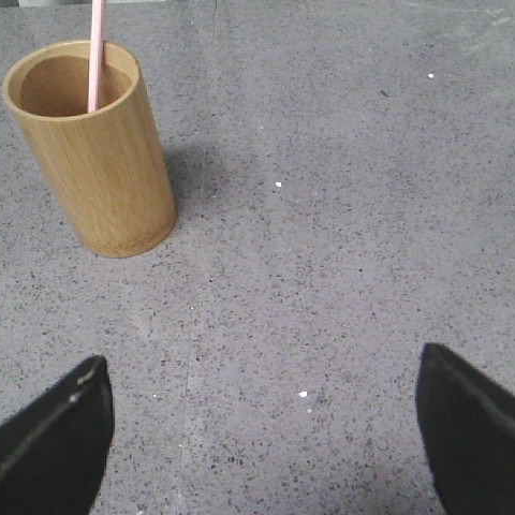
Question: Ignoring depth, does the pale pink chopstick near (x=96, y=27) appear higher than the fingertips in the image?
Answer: Yes

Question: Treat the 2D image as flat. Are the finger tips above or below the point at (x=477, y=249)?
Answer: Below

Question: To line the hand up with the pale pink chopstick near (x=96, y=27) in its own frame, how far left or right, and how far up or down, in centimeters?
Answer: left: 10.6; up: 8.1

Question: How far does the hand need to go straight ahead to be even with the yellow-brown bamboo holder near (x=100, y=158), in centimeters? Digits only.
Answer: 21.3

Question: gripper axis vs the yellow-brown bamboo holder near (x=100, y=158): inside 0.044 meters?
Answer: No

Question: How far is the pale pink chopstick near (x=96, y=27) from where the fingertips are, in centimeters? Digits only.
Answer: 28.8

